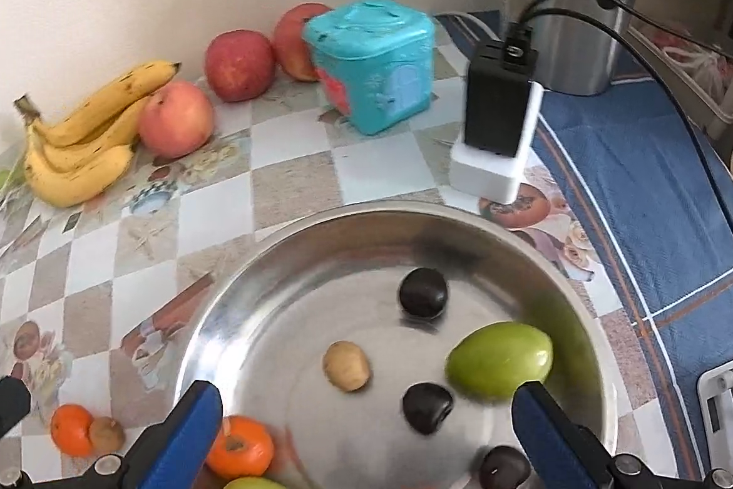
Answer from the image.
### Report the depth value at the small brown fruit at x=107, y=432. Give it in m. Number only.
0.192

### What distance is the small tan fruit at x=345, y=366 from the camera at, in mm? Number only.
192

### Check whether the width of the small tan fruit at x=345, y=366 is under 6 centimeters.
Yes

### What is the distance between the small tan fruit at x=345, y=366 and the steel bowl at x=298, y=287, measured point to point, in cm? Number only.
6.3

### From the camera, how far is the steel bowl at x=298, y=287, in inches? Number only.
9.1

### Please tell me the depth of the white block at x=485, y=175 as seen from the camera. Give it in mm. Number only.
231

